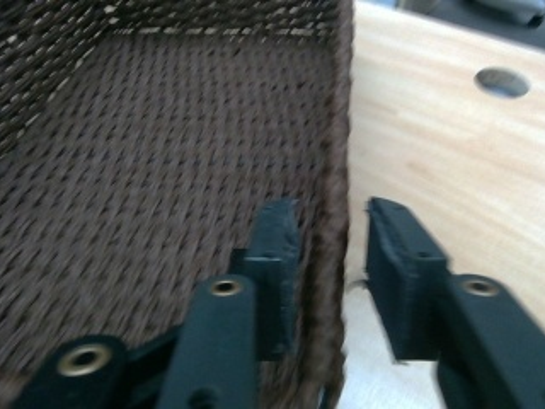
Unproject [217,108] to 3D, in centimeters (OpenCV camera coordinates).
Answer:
(-4.5, -8.0, 31.1)

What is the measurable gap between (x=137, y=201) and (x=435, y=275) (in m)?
0.221

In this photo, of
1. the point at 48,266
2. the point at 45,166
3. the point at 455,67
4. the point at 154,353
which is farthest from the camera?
the point at 455,67

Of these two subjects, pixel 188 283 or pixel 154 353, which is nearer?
pixel 154 353

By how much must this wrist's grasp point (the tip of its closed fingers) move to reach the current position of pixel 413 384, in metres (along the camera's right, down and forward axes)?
(0.056, 0.086, 0.074)

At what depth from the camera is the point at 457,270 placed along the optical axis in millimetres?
223

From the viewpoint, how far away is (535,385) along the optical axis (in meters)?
0.045

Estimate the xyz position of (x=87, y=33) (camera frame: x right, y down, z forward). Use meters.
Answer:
(-0.185, -0.173, 0.384)

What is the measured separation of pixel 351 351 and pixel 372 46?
1.070 ft

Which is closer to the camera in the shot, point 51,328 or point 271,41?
point 51,328

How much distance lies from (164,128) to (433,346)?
0.271 m

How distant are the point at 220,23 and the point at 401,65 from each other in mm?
193

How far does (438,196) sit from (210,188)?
162 millimetres

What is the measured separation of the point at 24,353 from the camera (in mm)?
196

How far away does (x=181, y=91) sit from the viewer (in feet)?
1.080

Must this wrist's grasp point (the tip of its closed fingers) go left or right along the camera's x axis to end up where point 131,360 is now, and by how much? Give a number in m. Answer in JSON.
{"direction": "left", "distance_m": 0.039}

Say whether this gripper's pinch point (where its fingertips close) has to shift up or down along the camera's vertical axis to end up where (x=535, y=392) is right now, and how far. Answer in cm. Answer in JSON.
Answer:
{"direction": "down", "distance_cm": 1.7}

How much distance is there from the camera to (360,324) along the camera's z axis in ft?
0.676

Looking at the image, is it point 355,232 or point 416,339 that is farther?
point 355,232

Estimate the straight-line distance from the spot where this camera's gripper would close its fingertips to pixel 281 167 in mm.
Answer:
154

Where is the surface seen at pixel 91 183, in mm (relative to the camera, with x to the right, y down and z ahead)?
(-127, -15, 270)

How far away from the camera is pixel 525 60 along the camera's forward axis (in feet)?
1.194

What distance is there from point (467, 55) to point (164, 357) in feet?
1.396

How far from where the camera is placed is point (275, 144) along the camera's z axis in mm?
279

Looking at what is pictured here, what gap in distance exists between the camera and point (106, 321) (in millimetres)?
203

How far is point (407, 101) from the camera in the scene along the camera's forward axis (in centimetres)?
33.1

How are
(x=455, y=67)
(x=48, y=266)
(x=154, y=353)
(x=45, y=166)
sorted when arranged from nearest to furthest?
(x=154, y=353), (x=48, y=266), (x=45, y=166), (x=455, y=67)
